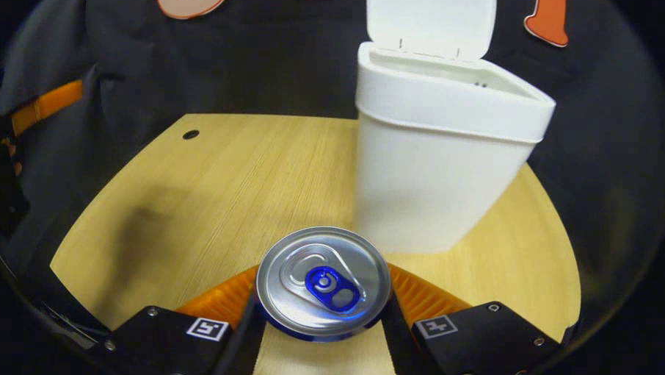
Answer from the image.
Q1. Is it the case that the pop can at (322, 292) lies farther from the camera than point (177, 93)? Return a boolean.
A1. False

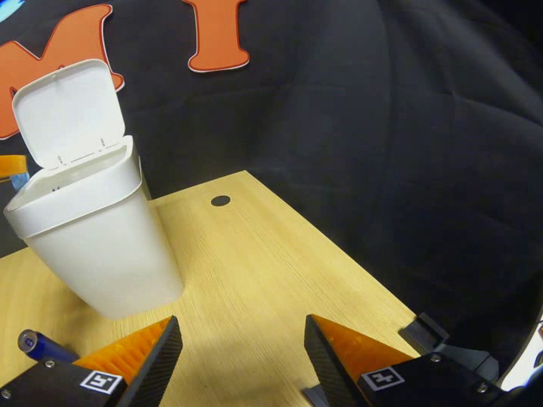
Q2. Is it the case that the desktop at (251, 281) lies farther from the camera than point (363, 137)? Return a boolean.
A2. False

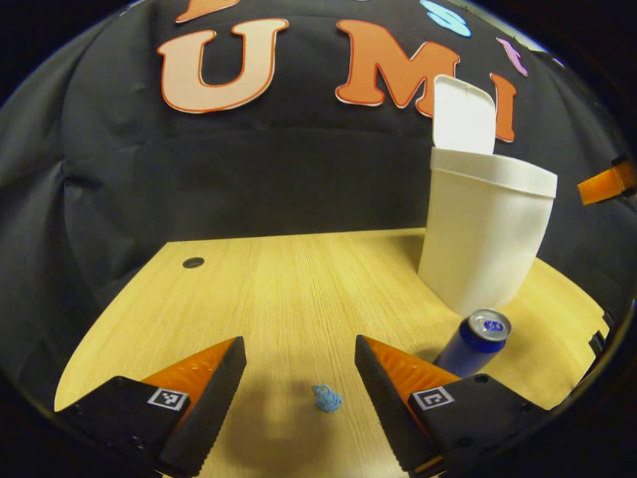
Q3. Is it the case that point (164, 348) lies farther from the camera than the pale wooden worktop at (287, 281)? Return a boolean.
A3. False

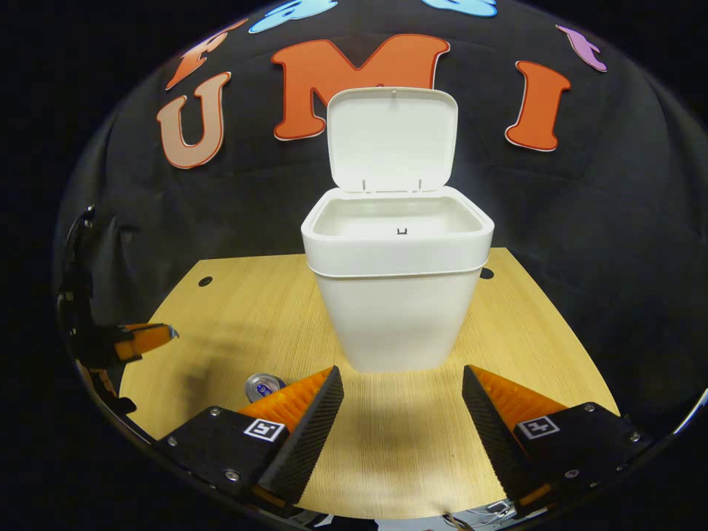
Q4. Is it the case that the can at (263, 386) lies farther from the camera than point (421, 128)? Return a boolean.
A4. False

